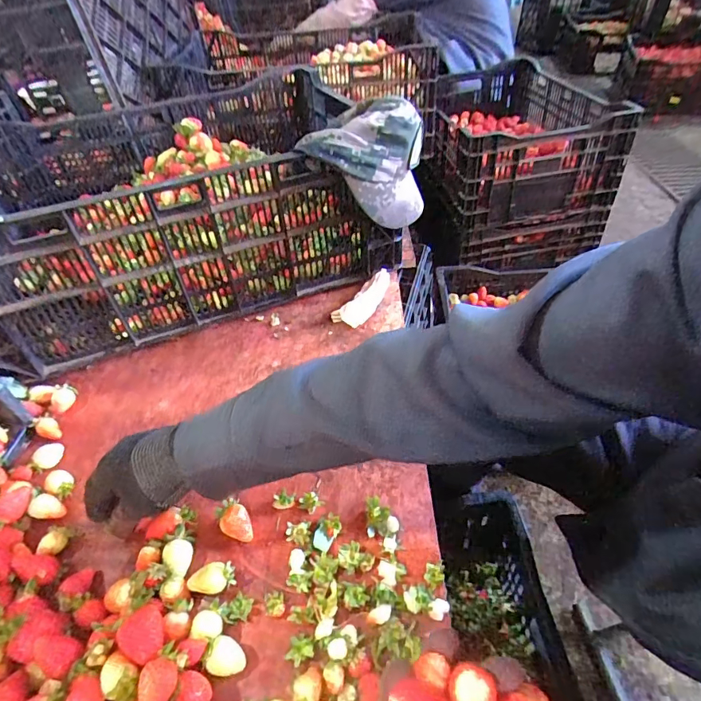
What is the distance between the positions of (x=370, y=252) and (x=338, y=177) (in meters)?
0.134

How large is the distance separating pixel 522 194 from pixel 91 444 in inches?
38.97

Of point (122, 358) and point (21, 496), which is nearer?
point (21, 496)

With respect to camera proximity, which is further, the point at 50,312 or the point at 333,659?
the point at 50,312

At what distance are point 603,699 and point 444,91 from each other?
51.70 inches

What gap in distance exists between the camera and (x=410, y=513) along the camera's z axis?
0.424 m

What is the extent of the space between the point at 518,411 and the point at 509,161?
86.8 cm

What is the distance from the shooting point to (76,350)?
0.582m

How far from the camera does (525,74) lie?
4.484 feet

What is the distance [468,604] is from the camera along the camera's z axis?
611mm

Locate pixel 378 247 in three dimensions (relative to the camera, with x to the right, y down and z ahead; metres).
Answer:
(0.042, -0.152, 0.658)

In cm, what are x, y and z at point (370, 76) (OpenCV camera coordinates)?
(4.1, -55.5, 90.9)

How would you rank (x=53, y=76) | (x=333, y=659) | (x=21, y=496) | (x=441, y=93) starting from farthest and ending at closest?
1. (x=441, y=93)
2. (x=53, y=76)
3. (x=21, y=496)
4. (x=333, y=659)

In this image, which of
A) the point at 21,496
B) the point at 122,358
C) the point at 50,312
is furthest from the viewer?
the point at 122,358

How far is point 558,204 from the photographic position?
107.2cm

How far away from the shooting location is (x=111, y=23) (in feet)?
2.776

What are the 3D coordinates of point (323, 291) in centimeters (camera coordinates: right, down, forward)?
(-4.0, -8.8, 67.2)

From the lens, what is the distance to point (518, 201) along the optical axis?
1.044 meters

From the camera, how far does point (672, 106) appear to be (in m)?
1.822

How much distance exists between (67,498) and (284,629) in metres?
0.260

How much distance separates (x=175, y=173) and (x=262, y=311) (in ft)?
0.986

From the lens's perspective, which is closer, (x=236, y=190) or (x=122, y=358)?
(x=236, y=190)

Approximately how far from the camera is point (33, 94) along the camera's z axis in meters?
0.841
